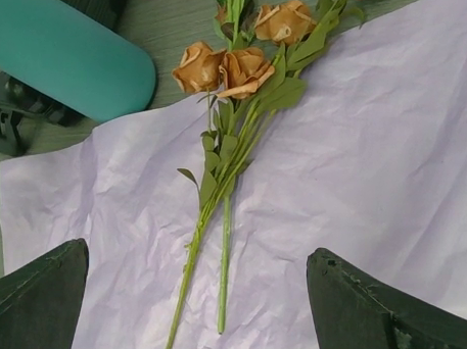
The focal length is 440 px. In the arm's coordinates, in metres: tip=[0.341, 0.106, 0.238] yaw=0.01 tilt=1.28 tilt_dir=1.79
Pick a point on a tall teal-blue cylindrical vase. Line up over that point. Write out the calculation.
Tall teal-blue cylindrical vase: at (18, 28)
Going straight down, the gripper lands at: (370, 308)
Error right in the picture ≈ -0.226 m
Error up in the picture ≈ 0.235 m
Picture right, in the arm's axes = (cos(yaw), sin(yaw)) = (cos(0.01), sin(0.01)) = (1.000, 0.010)
Picture up, in the arm's axes = (-sin(yaw), cos(yaw)) = (-0.010, 1.000)
Move = error right × picture right + error up × picture up = -0.226 × (1.000, 0.010) + 0.235 × (-0.010, 1.000) = (-0.228, 0.233) m
New position = tip + move = (0.341, 0.106) + (-0.228, 0.233) = (0.113, 0.339) m
Distance to move = √((-0.228)² + 0.233²) = 0.326 m
Already lined up (within 0.02 m)? 0.326 ≥ 0.02, so no
